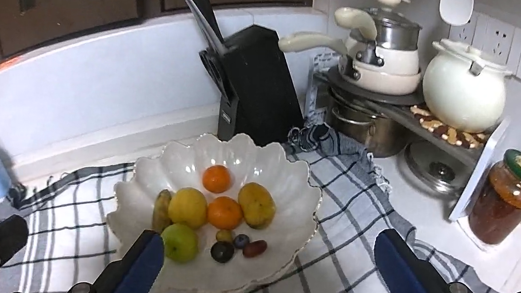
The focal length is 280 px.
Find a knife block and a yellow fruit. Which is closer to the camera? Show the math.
Knife block: at (258, 97), depth ≈ 47.8 cm
Yellow fruit: at (189, 206), depth ≈ 34.9 cm
Comparison: 34.9 < 47.8
Closer: yellow fruit
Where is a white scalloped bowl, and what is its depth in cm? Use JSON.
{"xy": [179, 166], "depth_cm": 43.6}
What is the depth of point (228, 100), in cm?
49.1
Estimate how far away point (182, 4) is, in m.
0.49
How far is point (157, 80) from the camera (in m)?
0.50
